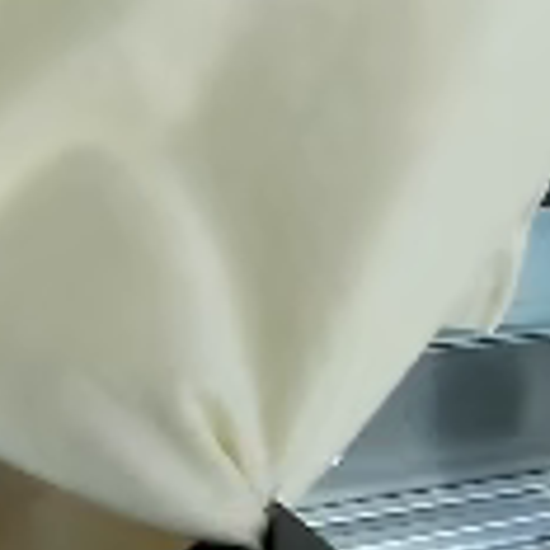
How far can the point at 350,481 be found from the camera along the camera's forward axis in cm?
34.4

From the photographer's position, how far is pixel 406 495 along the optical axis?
352 millimetres

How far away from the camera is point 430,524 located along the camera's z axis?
351 millimetres

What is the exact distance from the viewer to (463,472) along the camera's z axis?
14.22 inches

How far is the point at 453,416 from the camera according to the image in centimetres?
34.7

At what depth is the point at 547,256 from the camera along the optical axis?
328mm

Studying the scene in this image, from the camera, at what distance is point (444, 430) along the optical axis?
34.8 centimetres

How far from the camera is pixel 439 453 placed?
35.2 cm

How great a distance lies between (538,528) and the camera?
0.365 meters
